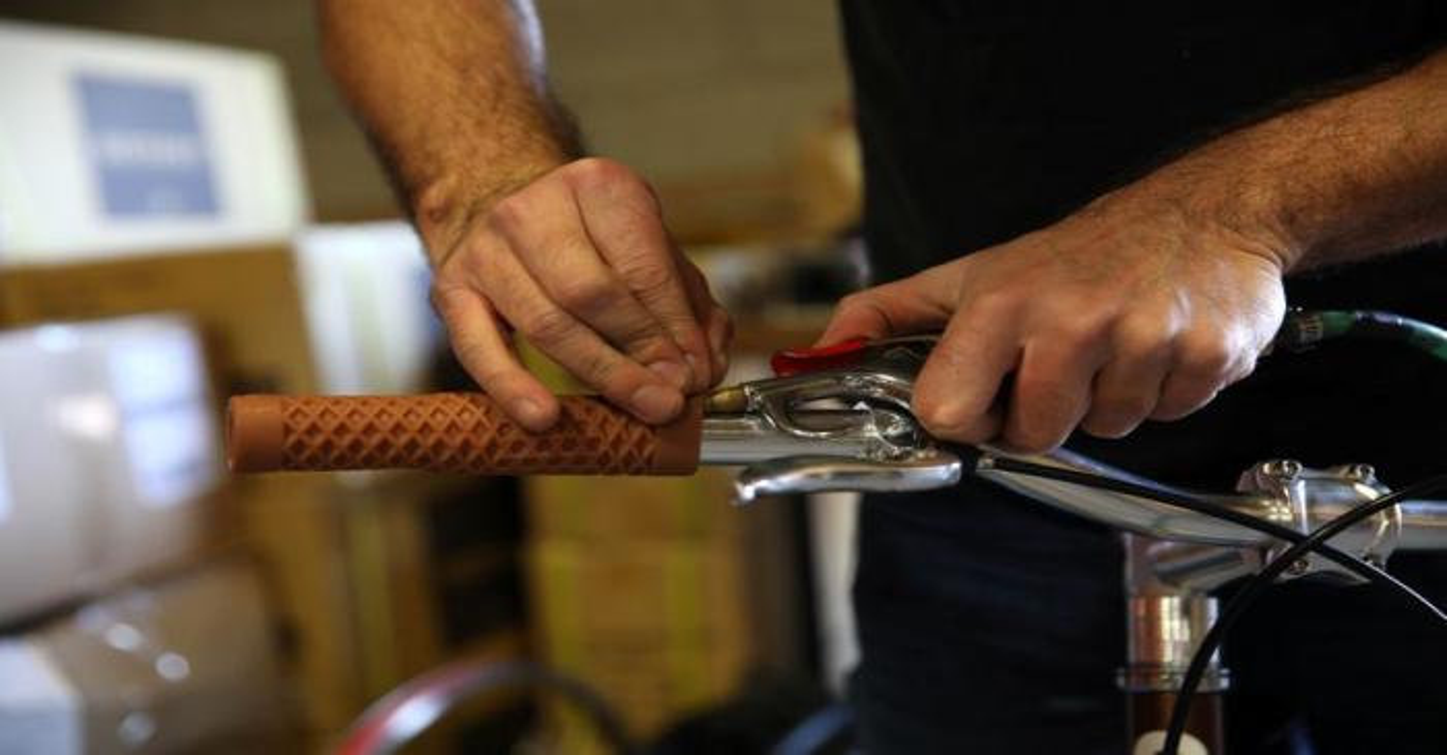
How much distance separates the camera from the brown leather grip?
0.646 m

From the camera, how far is point (867, 394)?
0.656 m

What's the camera's distance to point (507, 288)?
0.734 m

